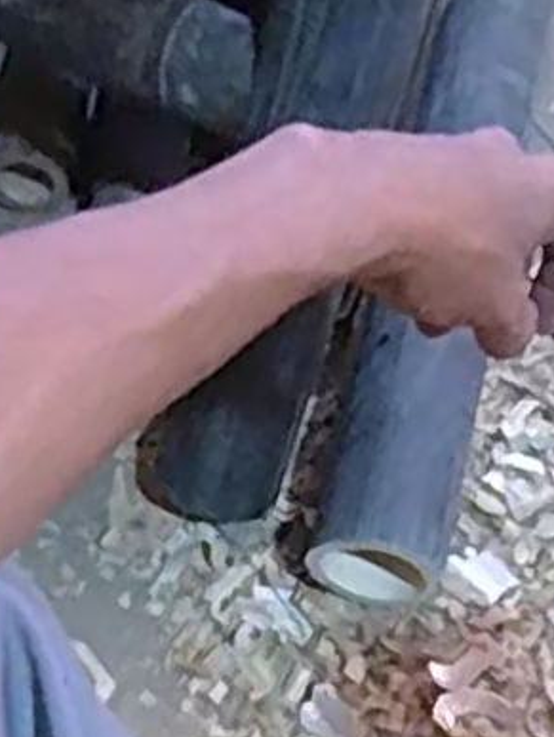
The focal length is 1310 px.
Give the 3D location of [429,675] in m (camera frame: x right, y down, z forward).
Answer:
(0.083, 0.167, 0.702)

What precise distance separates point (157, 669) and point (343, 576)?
0.123m

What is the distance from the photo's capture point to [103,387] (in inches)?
11.57

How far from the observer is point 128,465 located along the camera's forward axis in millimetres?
785

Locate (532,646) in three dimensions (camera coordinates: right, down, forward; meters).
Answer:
(0.140, 0.152, 0.705)

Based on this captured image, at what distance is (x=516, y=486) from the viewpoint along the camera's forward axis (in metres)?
0.755

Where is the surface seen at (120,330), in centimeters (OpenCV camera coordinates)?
(-3.5, -0.8, 29.8)

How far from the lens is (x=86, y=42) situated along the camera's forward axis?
2.233 feet

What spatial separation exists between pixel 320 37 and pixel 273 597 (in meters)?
0.309

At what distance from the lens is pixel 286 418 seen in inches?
27.85

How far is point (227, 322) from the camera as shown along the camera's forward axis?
0.327 metres

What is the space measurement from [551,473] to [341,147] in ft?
1.395

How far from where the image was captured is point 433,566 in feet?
2.219

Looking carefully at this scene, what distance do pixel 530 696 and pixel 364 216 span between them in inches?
16.41

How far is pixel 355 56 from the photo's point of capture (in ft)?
1.987

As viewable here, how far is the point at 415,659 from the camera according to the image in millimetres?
709
